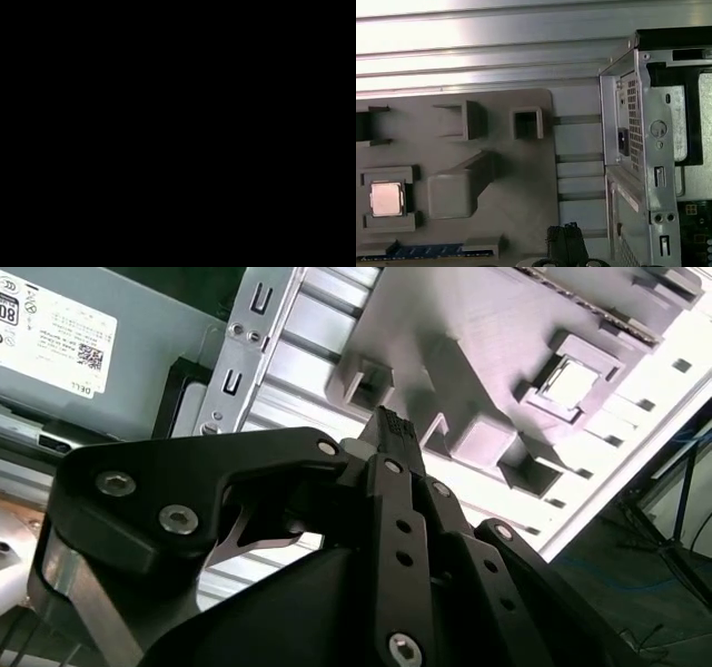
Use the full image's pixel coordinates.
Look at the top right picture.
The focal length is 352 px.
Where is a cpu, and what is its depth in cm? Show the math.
Location: (386, 198)
Edge pixels: (387, 181), (387, 216)
Apparent size = 216 - 181 = 35 px
Real size ≈ 3.5 cm
Depth = focal length * real size / apparent size = 352 * 3.5 / 35 = 35.2 cm
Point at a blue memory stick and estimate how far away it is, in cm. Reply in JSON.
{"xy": [438, 249], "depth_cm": 35.0}
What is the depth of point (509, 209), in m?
0.363
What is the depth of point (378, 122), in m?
0.369
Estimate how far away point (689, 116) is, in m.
0.199
